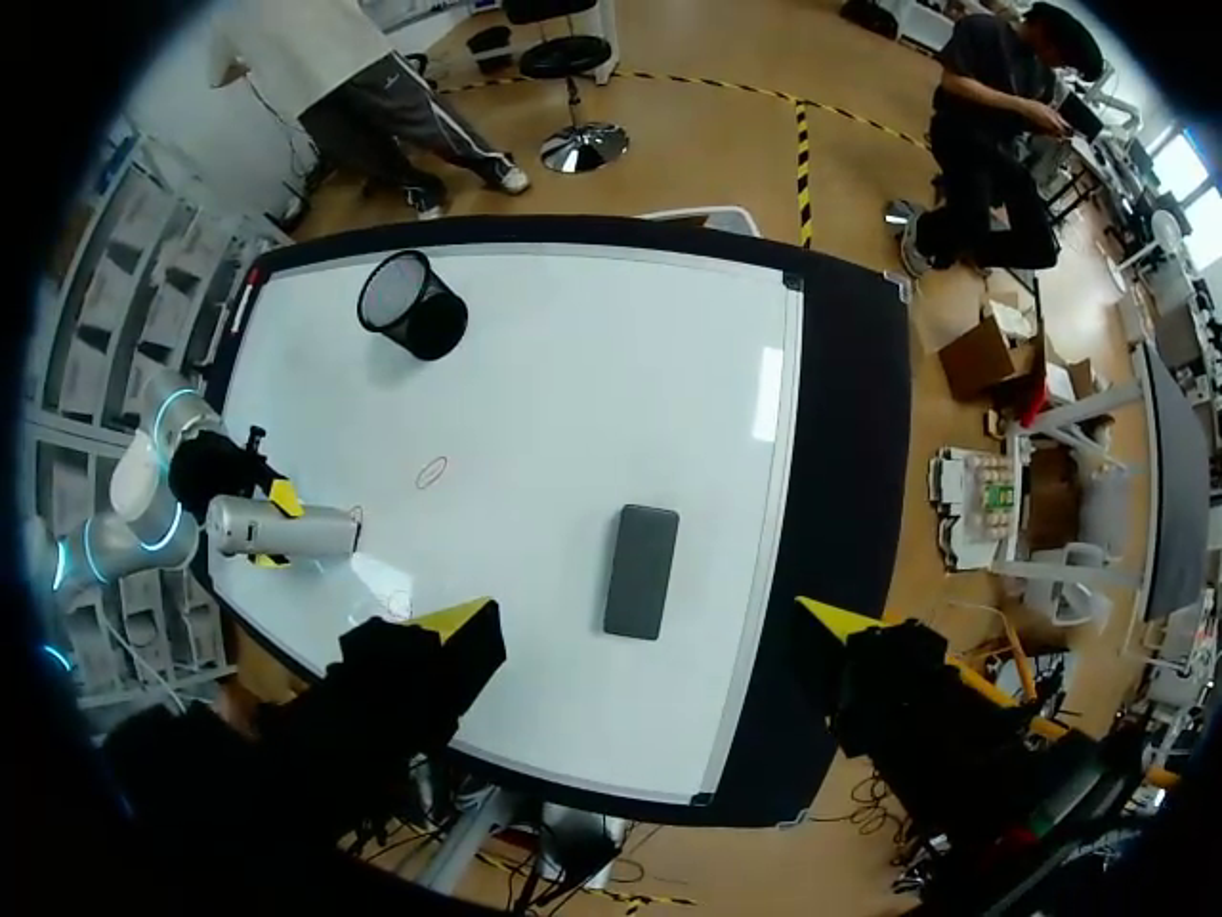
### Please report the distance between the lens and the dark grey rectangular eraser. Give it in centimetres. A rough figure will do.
~32 centimetres

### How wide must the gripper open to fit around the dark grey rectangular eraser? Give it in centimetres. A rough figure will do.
~5 centimetres

